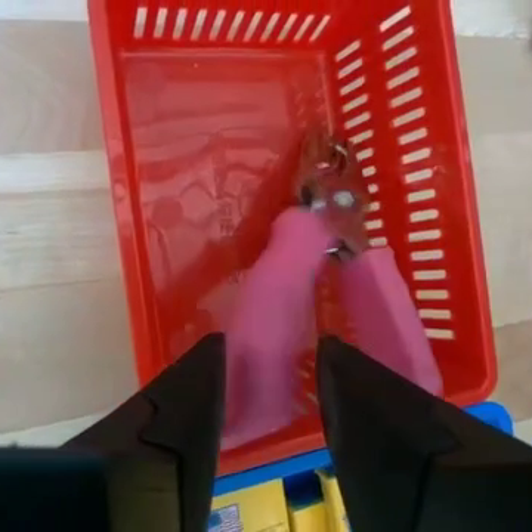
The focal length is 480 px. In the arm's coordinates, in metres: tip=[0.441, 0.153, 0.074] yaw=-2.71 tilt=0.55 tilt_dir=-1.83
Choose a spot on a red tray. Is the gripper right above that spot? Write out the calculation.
Red tray: pixel (225, 71)
Spot straight below the gripper: (179, 333)
Gap right in the picture ≈ 0.016 m
Gap up in the picture ≈ 0.103 m
Picture right, in the arm's axes = (cos(yaw), sin(yaw)) = (cos(-2.71), sin(-2.71)) = (-0.908, -0.418)
Picture up, in the arm's axes = (-sin(yaw), cos(yaw)) = (0.418, -0.908)
Move = gap right * picture right + gap up * picture up = 0.016 * (-0.908, -0.418) + 0.103 * (0.418, -0.908) = (0.029, -0.100) m
New position = tip + move = (0.441, 0.153) + (0.029, -0.100) = (0.470, 0.053) m
Distance to move = sqrt(0.029^2 + (-0.100)^2) = 0.104 m
Lined up (within 0.02 m)? 0.104 >= 0.02, so no
